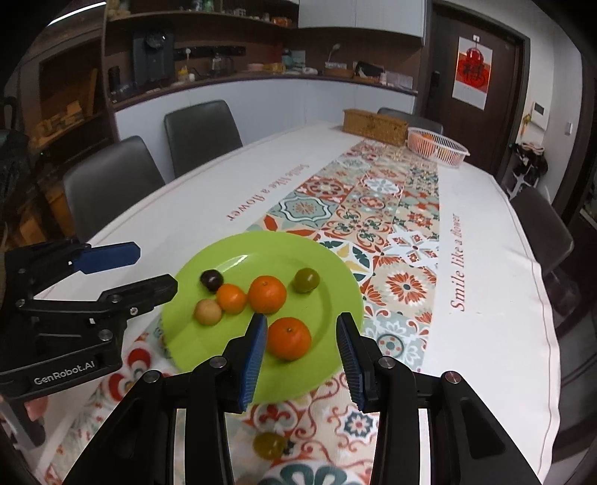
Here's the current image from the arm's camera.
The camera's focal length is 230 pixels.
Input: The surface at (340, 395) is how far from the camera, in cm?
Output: ~18 cm
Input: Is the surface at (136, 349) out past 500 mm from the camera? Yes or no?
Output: no
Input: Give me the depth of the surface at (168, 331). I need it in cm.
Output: ~20 cm
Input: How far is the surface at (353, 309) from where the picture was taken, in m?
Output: ~0.23 m
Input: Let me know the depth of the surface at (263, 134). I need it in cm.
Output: ~136 cm
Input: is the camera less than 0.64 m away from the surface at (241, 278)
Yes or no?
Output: yes
